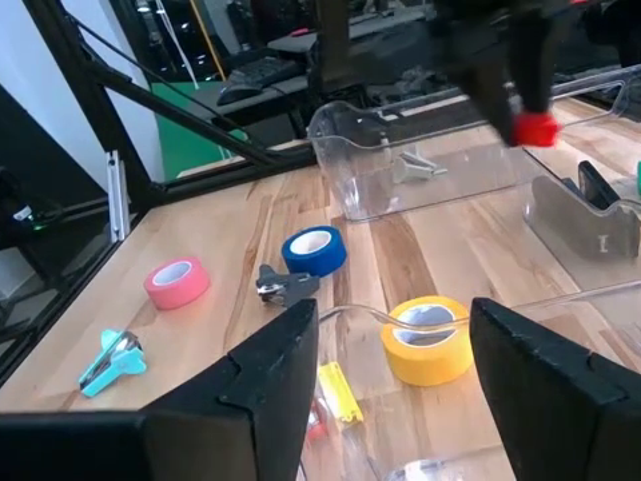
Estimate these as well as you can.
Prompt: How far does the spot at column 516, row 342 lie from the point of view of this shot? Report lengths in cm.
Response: Estimated at 7.8 cm.

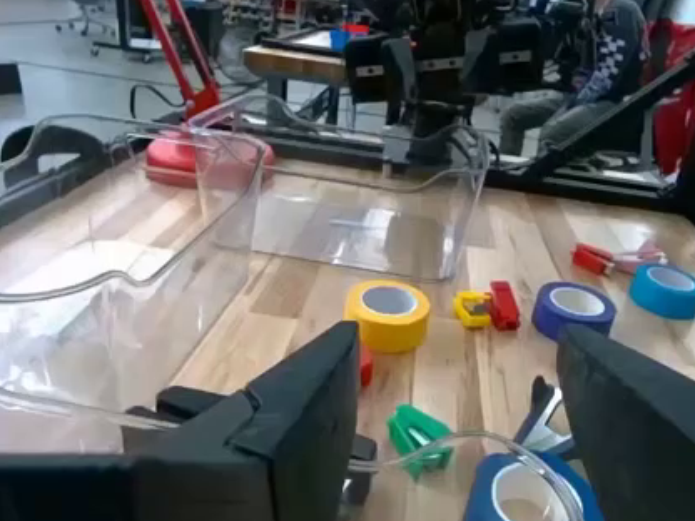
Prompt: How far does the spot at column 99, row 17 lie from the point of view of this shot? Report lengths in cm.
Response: Estimated at 469.2 cm.

